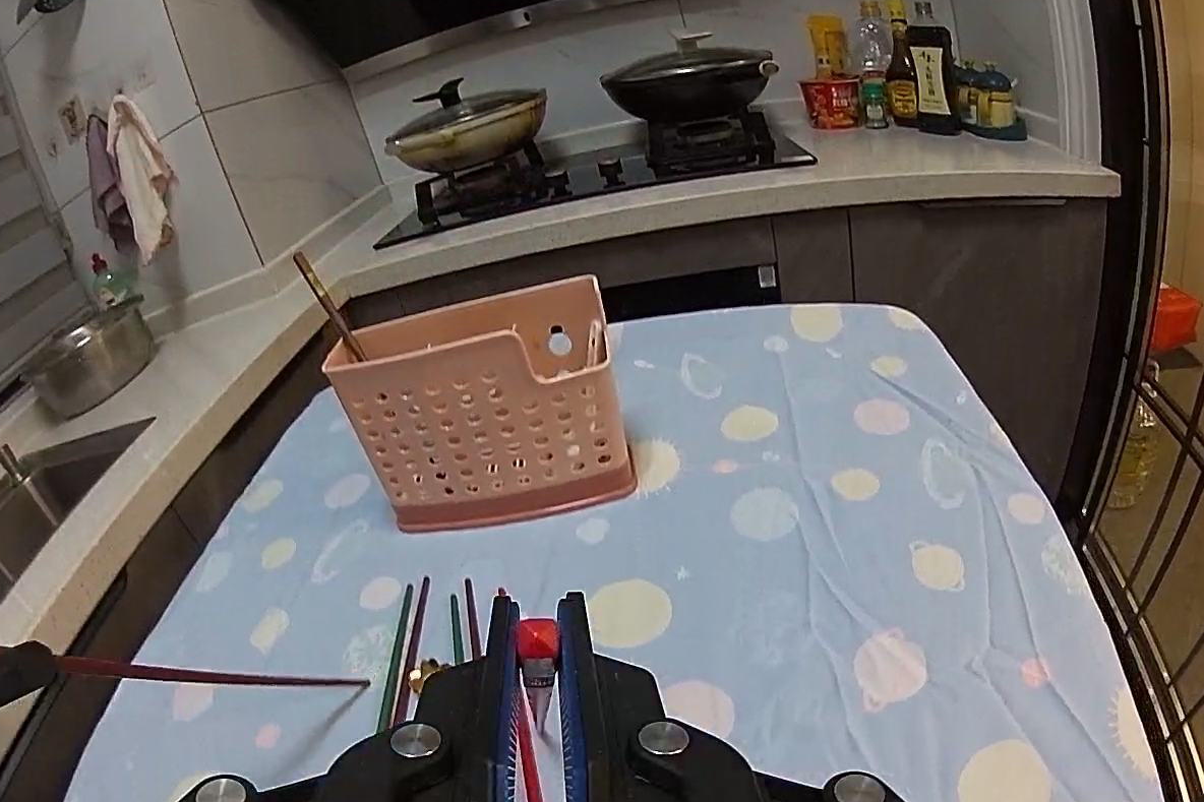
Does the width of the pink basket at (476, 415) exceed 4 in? yes
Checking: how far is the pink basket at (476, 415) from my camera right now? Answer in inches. 16.2 in
